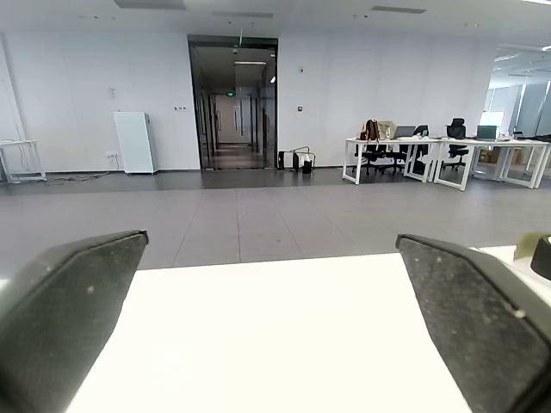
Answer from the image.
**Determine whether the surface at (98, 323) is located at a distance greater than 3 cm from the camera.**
Yes.

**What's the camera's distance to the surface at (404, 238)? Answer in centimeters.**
About 9.1 cm.

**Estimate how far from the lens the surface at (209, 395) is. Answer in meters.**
About 0.220 m.

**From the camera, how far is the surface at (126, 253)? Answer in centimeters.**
About 8.5 cm.

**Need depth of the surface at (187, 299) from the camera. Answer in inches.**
About 13.3 in.

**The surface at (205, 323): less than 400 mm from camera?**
Yes.

